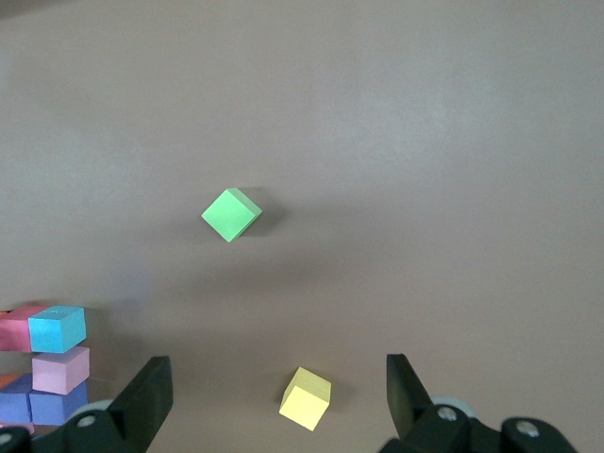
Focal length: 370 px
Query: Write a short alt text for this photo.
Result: Colourful cubes on a plain grey surface, seen from above a robot gripper.
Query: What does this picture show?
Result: A plain grey surface holds a green cube, a yellow cube and a cluster of pink, blue, purple and orange blocks at the left edge, with two black gripper fingers at the bottom.
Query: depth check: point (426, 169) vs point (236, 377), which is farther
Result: point (236, 377)
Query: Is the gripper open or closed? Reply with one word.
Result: Open
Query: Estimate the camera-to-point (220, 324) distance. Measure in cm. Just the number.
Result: 64.5
